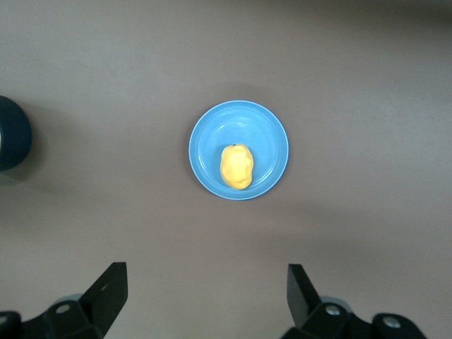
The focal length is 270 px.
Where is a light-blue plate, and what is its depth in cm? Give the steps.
Position in the image: (237, 121)
Edges: (203, 115), (273, 185)
Size in pixels = √((273 - 203)² + (185 - 115)²) = 99 px
Physical size ≈ 19.8 cm
Depth = focal length · physical size / size in pixels = 270 · 19.8 / 99 = 54.0 cm
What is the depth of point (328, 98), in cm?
55.2
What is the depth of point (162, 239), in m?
0.598
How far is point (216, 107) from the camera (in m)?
0.538
